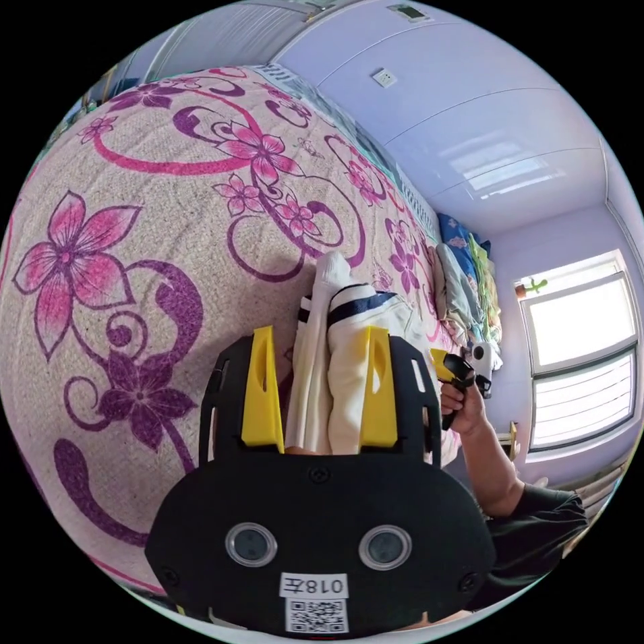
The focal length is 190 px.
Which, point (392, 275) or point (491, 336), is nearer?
point (392, 275)

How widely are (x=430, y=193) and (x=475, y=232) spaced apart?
0.733 meters

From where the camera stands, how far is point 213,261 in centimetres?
17.7

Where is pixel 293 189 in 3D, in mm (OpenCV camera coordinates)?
(-50, -233, 286)

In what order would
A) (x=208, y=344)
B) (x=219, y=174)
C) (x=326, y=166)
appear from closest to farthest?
(x=208, y=344) < (x=219, y=174) < (x=326, y=166)

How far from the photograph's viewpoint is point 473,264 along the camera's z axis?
3.850 feet

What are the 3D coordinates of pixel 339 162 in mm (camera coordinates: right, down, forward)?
(49, -458, 431)

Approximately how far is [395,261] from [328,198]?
0.820 ft

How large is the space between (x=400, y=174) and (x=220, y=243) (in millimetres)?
1417

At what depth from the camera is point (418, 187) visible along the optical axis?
4.237ft

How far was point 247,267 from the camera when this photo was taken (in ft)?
0.676

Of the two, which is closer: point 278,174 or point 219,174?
point 219,174

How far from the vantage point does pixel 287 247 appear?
0.254 meters

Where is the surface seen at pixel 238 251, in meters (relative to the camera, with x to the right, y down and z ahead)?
(-0.098, -0.083, 0.201)

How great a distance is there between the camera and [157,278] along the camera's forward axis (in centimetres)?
13.2

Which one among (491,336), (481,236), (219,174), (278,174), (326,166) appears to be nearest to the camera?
(219,174)

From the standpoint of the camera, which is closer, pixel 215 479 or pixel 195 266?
pixel 215 479

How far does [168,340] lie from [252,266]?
12.5cm

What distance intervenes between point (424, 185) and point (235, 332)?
189.5 cm

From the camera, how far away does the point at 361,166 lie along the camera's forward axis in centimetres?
54.8

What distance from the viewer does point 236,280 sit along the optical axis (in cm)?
19.3

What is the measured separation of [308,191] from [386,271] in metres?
0.252

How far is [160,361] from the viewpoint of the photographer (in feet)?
0.394
